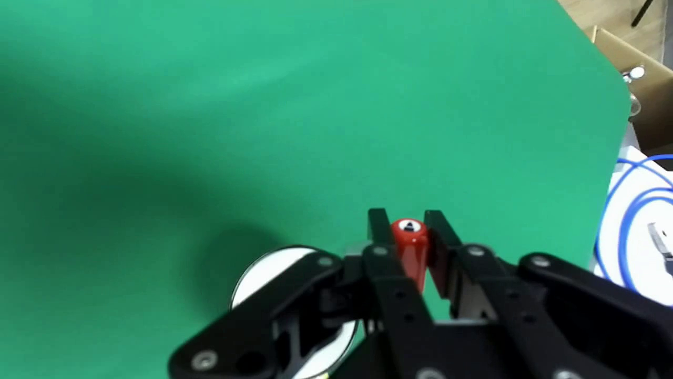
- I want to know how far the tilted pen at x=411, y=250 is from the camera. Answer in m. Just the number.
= 0.150
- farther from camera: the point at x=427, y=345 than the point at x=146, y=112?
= no
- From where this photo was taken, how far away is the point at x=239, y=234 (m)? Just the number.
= 0.352
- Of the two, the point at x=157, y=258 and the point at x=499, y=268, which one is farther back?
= point at x=157, y=258
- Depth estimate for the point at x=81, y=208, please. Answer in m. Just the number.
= 0.317
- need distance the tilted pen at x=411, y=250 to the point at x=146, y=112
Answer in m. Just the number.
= 0.295
